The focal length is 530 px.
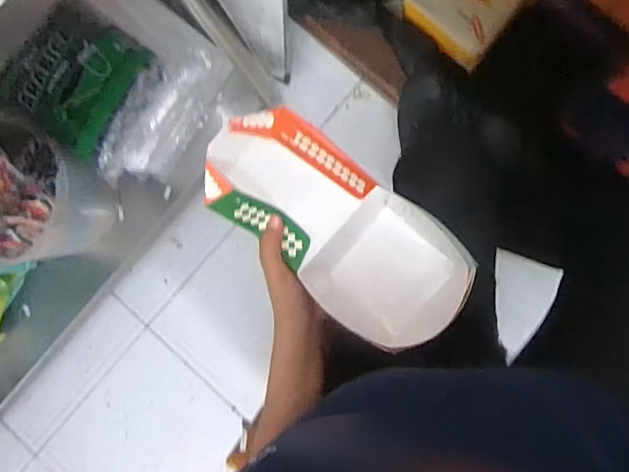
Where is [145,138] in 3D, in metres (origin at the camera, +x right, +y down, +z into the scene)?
(-0.288, -0.166, 0.914)

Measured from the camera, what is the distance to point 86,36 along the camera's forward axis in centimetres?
79.2

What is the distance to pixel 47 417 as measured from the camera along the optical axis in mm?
1286

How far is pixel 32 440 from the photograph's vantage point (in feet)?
4.23

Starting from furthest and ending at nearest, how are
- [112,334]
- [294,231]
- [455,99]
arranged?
[112,334]
[455,99]
[294,231]

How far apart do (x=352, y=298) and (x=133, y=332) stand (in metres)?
0.89

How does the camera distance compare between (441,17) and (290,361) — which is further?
(441,17)

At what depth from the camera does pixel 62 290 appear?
116.9cm

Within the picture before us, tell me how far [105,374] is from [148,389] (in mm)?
107

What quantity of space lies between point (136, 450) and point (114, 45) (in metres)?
0.95

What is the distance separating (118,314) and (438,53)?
914 mm

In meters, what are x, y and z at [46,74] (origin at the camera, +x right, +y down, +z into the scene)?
(-0.405, -0.245, 0.809)

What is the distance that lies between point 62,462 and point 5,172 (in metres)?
0.80

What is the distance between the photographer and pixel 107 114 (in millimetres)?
807

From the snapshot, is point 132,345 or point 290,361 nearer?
point 290,361

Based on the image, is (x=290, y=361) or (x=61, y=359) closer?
(x=290, y=361)

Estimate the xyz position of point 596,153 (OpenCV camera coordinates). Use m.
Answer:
(0.496, -0.145, 0.909)

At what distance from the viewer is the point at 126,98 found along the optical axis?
2.630ft

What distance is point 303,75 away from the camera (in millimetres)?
1272

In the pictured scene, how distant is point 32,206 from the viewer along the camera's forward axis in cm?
86.1

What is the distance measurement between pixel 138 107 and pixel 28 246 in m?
0.29

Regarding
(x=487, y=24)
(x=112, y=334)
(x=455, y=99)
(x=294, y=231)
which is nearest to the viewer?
(x=294, y=231)

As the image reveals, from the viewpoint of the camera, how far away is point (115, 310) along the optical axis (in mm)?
1249
